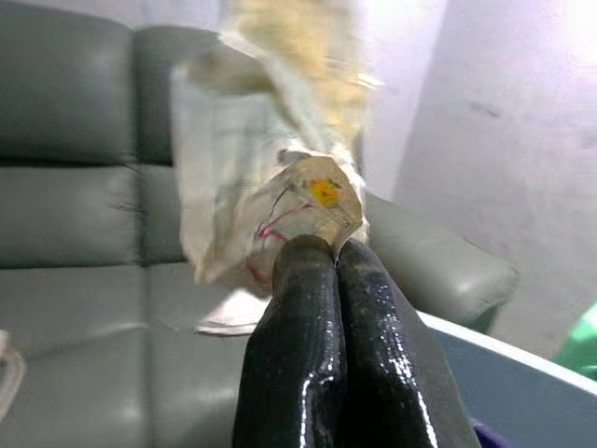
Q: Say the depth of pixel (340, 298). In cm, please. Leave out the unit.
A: 7.0
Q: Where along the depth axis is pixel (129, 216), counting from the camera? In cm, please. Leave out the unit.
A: 87.8
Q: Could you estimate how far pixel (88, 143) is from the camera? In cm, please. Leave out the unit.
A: 83.8
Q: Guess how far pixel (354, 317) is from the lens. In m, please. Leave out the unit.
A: 0.064
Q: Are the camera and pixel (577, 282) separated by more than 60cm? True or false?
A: True.
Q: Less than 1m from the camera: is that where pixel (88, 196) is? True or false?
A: True.
